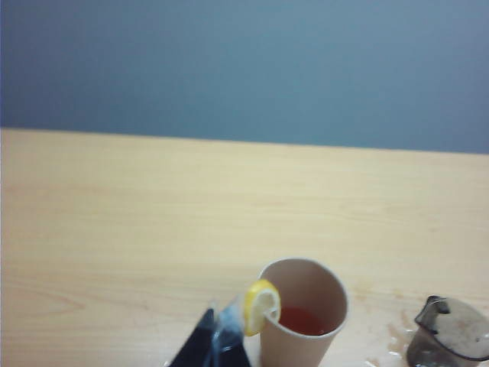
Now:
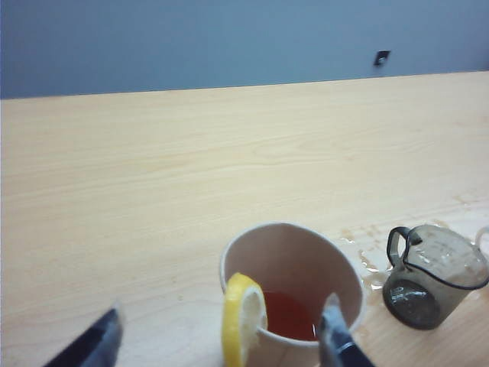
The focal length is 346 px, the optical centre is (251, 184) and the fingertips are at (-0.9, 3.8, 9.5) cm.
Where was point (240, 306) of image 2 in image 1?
[256, 296]
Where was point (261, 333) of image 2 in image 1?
[267, 318]
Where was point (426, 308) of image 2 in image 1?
out of view
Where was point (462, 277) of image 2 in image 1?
[467, 350]
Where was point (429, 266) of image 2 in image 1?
[446, 335]
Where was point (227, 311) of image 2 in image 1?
[248, 296]
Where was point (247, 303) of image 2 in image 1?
[262, 296]
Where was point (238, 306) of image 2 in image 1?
[255, 296]
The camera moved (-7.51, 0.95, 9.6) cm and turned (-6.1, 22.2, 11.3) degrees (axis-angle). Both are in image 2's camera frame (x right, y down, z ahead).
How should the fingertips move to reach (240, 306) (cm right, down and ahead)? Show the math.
Same point in image 1: (256, 296)
Lens distortion: small
With the camera's turn undone = (256, 296) rotated by (6.1, -22.2, -11.3) degrees = (138, 272)
Shift in x = 138 - 240 = -102 px
Pixels from centre = 138 - 251 = -113 px
Depth = (focal length * move right - pixels from centre * move ahead) / shift = (346 * (-7.51) - (-113) * 9.6) / (-102) = (-2598.46 - (-1084.8)) / (-102) = -1513.66 / (-102) = 14.8 cm
Right of the camera = (x - centre x) * depth / focal length = (240 - 251) * 14.8 / 346 = -0.5 cm
Down from the camera = (y - centre y) * depth / focal length = (306 - 184) * 14.8 / 346 = 5.2 cm
From the fingertips = (right, down, depth) - fingertips = (-0.5, 5.2, 14.8) - (-0.9, 3.8, 9.5) = (0.4, 1.4, 5.3) cm
Would closing now pinch that exact spot? no
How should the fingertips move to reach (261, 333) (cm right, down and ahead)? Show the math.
Same point in image 1: (267, 318)
Lens distortion: small
With the camera's turn undone = (267, 318) rotated by (6.1, -22.2, -11.3) degrees = (154, 290)
Shift in x = 154 - 261 = -107 px
Pixels from centre = 154 - 251 = -97 px
Depth = (focal length * move right - pixels from centre * move ahead) / shift = (346 * (-7.51) - (-97) * 9.6) / (-107) = (-2598.46 - (-931.2)) / (-107) = -1667.26 / (-107) = 15.6 cm
Right of the camera = (x - centre x) * depth / focal length = (261 - 251) * 15.6 / 346 = 0.5 cm
Down from the camera = (y - centre y) * depth / focal length = (333 - 184) * 15.6 / 346 = 6.7 cm
From the fingertips = (right, down, depth) - fingertips = (0.5, 6.7, 15.6) - (-0.9, 3.8, 9.5) = (1.4, 2.9, 6.1) cm
Would closing now pinch that exact spot? no
